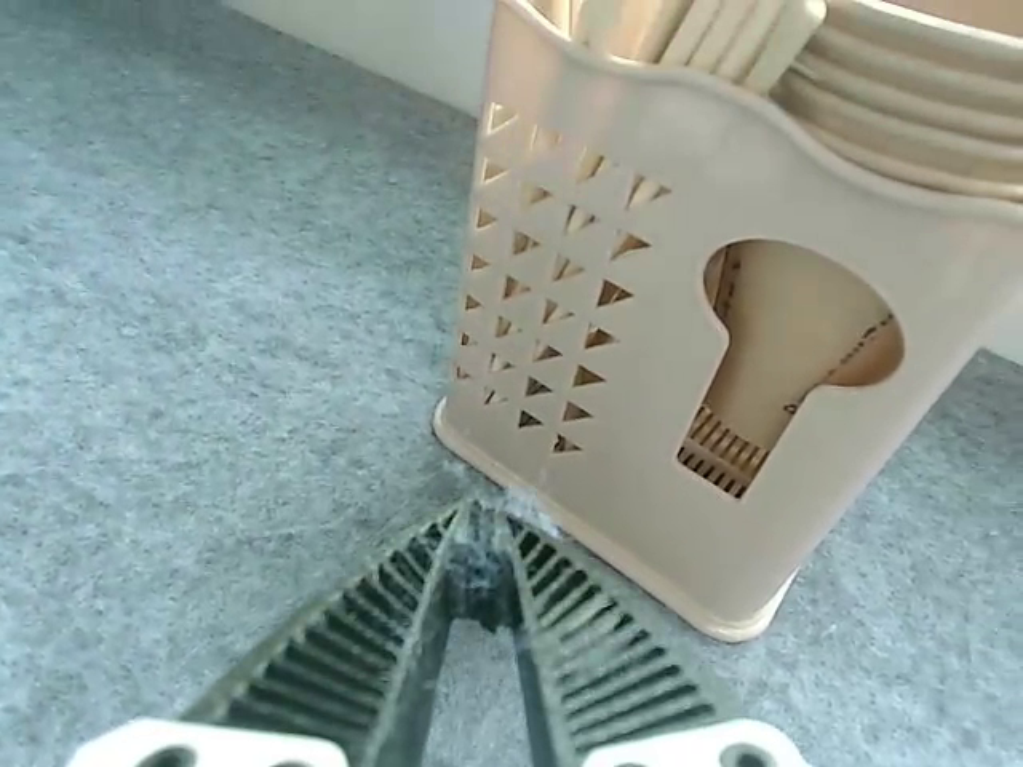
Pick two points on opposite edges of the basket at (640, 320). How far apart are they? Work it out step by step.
Actual span ≈ 13.4 cm
Opposite edges: (465, 251), (904, 437)
Apparent span = √((904 - 465)² + (437 - 251)²) = 477 px
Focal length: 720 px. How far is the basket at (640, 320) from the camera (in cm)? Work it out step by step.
Distance from the camera = focal length · actual span / apparent span = 720 · 13.4 / 477 = 20.2 cm
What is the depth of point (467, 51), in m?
0.499
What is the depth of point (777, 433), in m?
0.195
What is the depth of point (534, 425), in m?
0.247
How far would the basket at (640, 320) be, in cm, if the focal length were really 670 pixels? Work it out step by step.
Distance from the camera = focal length · actual span / apparent span = 670 · 13.4 / 477 = 18.8 cm
